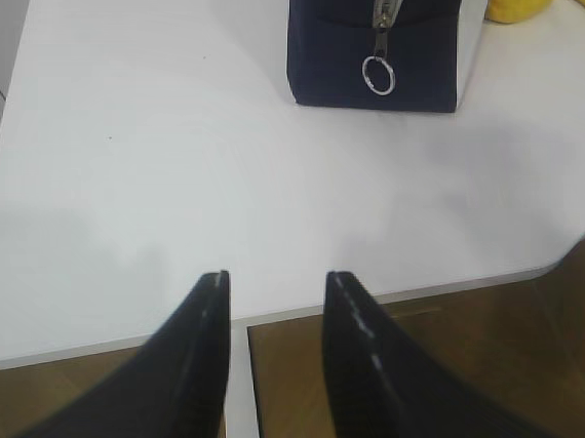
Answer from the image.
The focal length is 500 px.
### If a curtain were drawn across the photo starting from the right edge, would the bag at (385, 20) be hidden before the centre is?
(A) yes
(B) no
(A) yes

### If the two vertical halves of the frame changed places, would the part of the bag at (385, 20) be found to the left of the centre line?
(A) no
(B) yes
(B) yes

